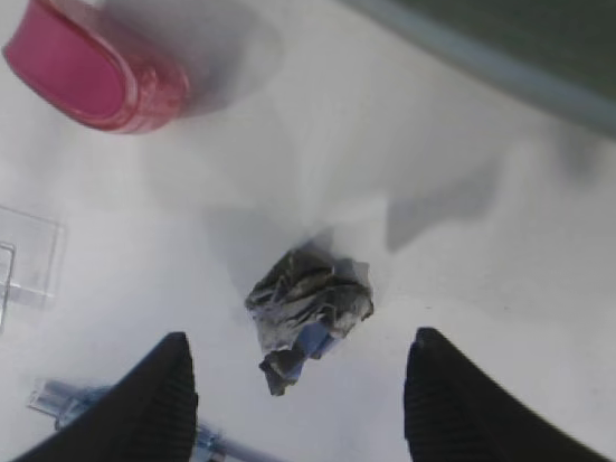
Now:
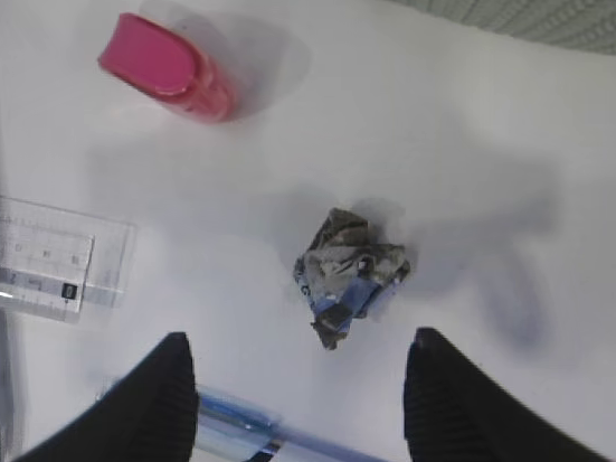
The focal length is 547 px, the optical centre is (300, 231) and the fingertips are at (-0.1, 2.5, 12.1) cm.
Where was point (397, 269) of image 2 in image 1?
[359, 318]
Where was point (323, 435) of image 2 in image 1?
[265, 451]
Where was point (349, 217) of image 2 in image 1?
[310, 261]
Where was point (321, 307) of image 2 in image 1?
[271, 349]
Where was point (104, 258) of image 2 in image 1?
[30, 258]
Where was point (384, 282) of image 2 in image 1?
[342, 335]
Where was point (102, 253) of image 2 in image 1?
[27, 253]
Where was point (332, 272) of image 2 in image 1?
[287, 328]
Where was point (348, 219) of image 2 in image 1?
[309, 264]
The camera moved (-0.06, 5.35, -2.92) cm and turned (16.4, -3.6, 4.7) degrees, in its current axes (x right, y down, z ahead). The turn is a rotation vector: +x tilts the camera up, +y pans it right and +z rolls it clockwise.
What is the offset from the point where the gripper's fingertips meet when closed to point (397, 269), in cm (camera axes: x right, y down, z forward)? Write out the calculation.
Match in image 1: (359, 318)
Lens distortion: small
Without the rotation = (359, 318) rotated by (-16.4, 3.6, -4.7) degrees = (416, 485)
Parallax in y = 485 - 269 = 216 px
Pixels from centre = 485 - 231 = 254 px
Depth = (focal length · move down - pixels from centre · move ahead) / parallax = (547 · 5.35 - 254 · (-2.92)) / 216 = (2926.45 - (-741.68)) / 216 = 3668.13 / 216 = 17.0 cm
Right of the camera = (x - centre x) · depth / focal length = (397 - 300) · 17.0 / 547 = 3.0 cm
Down from the camera = (y - centre y) · depth / focal length = (269 - 231) · 17.0 / 547 = 1.2 cm
From the fingertips = (right, down, depth) - fingertips = (3.0, 1.2, 17.0) - (-0.1, 2.5, 12.1) = (3.1, -1.3, 4.9) cm
Between the fingers? no
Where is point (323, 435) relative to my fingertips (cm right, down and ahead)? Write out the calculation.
Match in image 1: (265, 451)
Lens distortion: small
Without the rotation = (265, 451) rotated by (-16.4, 3.6, -4.7) degrees = (325, 664)
Parallax in y = 664 - 435 = 229 px
Pixels from centre = 664 - 231 = 433 px
Depth = (focal length · move down - pixels from centre · move ahead) / parallax = (547 · 5.35 - 433 · (-2.92)) / 229 = (2926.45 - (-1264.36)) / 229 = 4190.81 / 229 = 18.3 cm
Right of the camera = (x - centre x) · depth / focal length = (323 - 300) · 18.3 / 547 = 0.8 cm
Down from the camera = (y - centre y) · depth / focal length = (435 - 231) · 18.3 / 547 = 6.8 cm
From the fingertips = (right, down, depth) - fingertips = (0.8, 6.8, 18.3) - (-0.1, 2.5, 12.1) = (0.9, 4.3, 6.2) cm
Between the fingers? no
